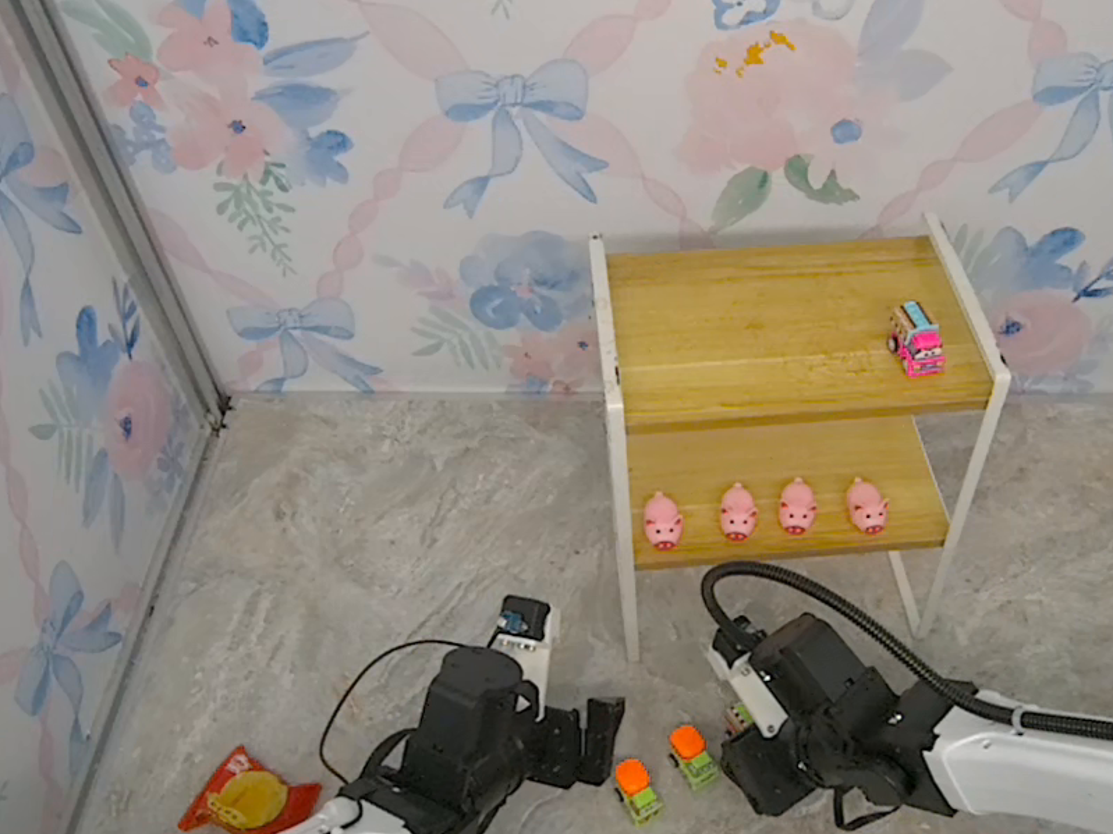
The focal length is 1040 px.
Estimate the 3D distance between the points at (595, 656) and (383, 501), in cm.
30.6
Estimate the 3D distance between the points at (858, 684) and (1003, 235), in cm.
59.6
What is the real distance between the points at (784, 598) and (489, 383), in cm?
66.5
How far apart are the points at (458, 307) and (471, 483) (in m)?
0.199
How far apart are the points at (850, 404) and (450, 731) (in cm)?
36.9
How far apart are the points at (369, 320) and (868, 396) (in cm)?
63.9
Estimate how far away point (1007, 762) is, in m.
0.595
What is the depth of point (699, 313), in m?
0.823
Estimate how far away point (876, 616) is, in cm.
104.3
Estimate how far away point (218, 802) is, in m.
0.889
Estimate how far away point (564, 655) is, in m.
1.018
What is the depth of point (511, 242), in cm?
108.5
